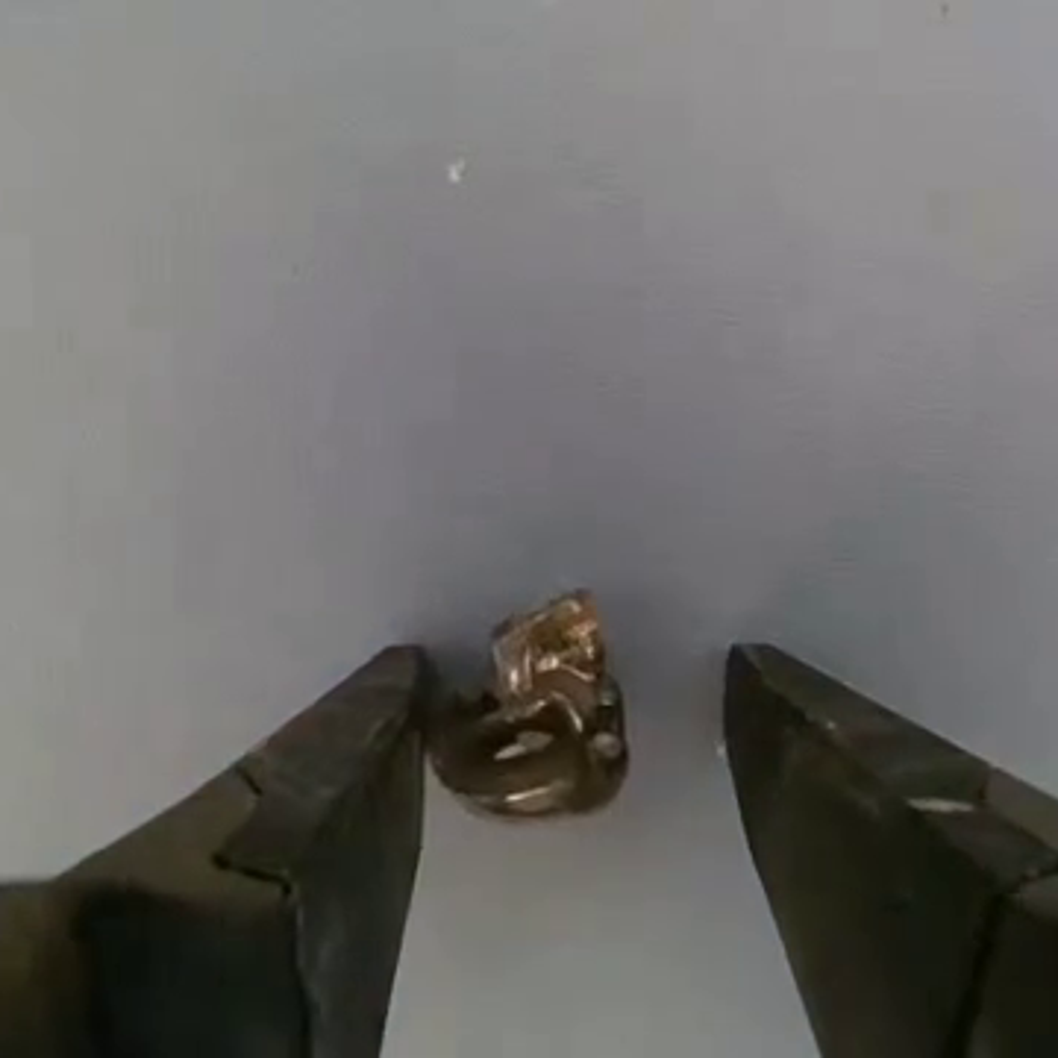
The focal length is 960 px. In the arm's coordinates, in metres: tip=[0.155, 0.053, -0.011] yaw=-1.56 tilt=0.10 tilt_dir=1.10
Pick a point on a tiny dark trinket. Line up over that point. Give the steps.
Tiny dark trinket: pixel (527, 733)
Going straight down, the gripper lands at: (588, 694)
Gap right in the image ≈ -0.006 m
Gap up in the image ≈ 0.002 m
Image right, in the arm's axes = (cos(yaw), sin(yaw)) = (cos(-1.56), sin(-1.56)) = (0.011, -1.000)
Image up, in the arm's axes = (-sin(yaw), cos(yaw)) = (1.000, 0.011)
Move = gap right × image right + gap up × image up = -0.006 × (0.011, -1.000) + 0.002 × (1.000, 0.011) = (0.002, 0.006) m
Target = tip + move = (0.155, 0.053) + (0.002, 0.006) = (0.157, 0.059) m
Length of the move = √(0.002² + 0.006²) = 0.006 m
Lined up before moving (within 0.02 m)? 0.006 < 0.02, so yes
